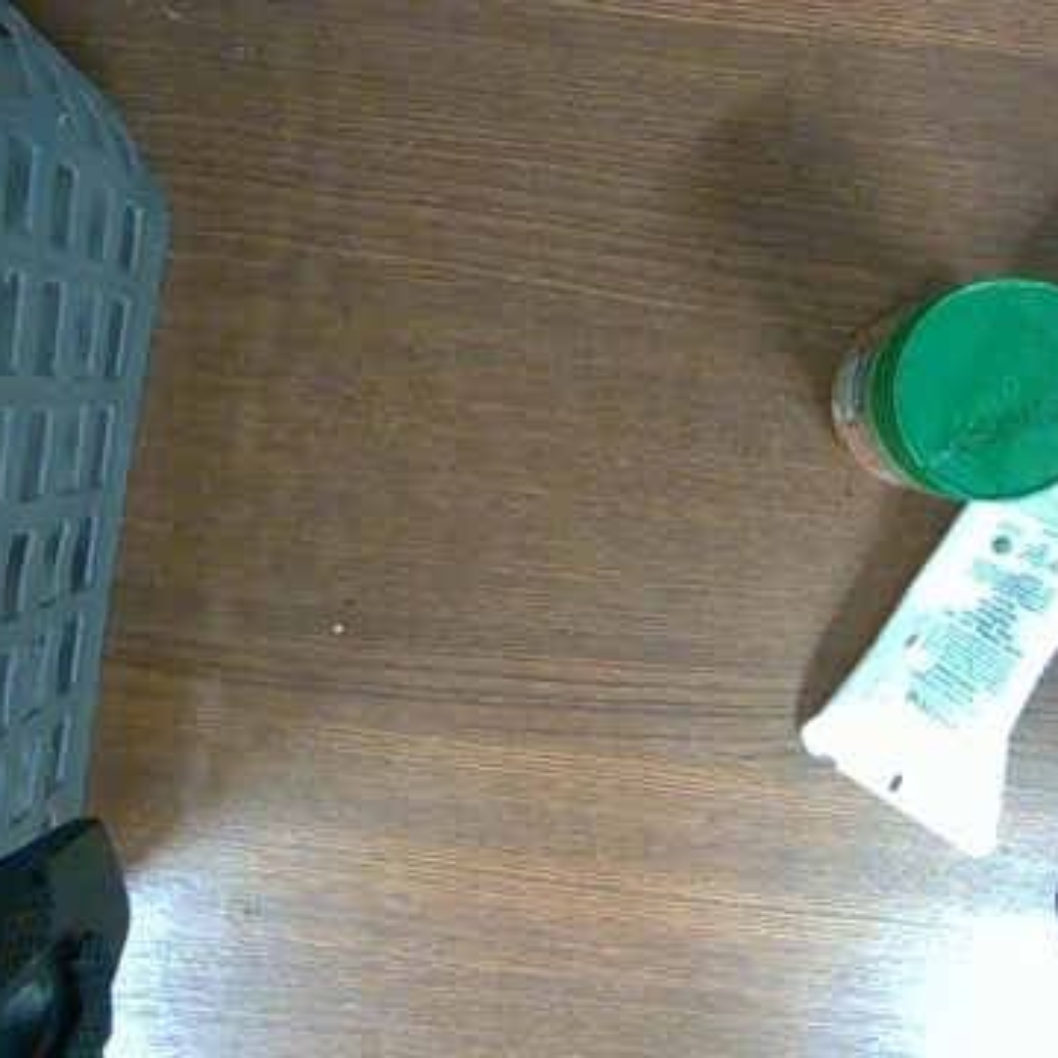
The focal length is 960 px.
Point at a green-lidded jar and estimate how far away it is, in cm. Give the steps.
Pixel: (980, 380)
Edge pixels: (974, 286), (974, 498)
Size in the image = 498 - 286 = 212 px
Physical size ≈ 6.1 cm
Depth = focal length · physical size / size in the image = 960 · 6.1 / 212 = 27.6 cm
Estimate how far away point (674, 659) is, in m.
0.37
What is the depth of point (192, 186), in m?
0.36
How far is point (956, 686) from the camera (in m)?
0.33
